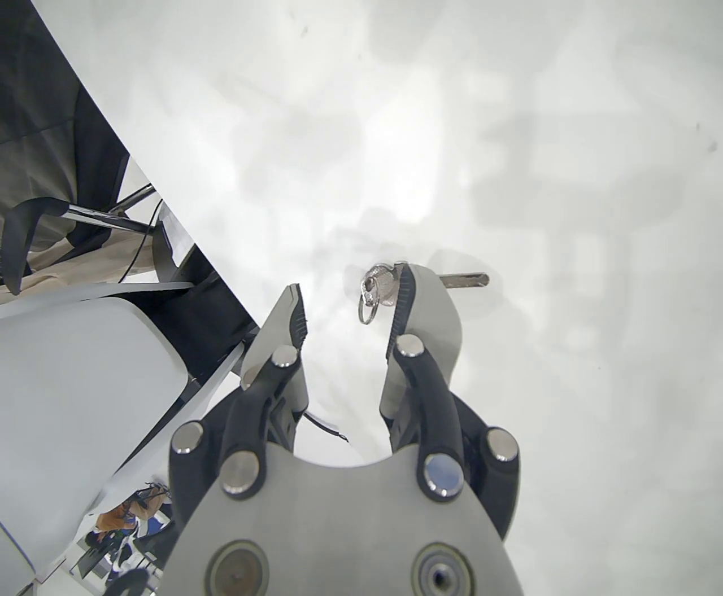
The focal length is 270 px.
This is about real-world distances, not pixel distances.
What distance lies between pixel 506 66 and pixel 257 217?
133 millimetres

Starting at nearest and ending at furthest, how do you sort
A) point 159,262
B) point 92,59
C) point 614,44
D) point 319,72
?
1. point 614,44
2. point 319,72
3. point 92,59
4. point 159,262

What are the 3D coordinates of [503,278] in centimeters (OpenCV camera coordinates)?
(6.7, -0.4, 11.8)

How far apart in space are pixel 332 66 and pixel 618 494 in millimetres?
274

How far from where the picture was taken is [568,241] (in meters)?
0.101

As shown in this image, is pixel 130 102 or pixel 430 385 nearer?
pixel 430 385

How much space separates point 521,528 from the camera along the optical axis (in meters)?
0.185

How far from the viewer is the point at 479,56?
87mm

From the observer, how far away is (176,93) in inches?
5.44

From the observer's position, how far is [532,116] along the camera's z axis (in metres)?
0.089

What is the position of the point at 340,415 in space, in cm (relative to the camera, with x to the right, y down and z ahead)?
(-0.9, 9.9, 20.8)

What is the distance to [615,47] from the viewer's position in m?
0.071

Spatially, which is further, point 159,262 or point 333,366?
point 159,262

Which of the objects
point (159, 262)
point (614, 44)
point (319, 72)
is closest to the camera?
point (614, 44)

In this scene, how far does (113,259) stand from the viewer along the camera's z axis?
2.159 feet

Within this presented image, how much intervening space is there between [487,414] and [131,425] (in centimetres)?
30.9

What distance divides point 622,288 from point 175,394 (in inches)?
15.18

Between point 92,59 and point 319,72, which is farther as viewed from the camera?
point 92,59

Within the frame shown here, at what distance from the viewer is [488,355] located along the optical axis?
137 millimetres

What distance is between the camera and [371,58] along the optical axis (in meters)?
0.100

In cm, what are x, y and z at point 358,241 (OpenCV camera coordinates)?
(0.3, -2.4, 13.8)

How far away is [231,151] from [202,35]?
53 millimetres

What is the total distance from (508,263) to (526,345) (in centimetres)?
4.4
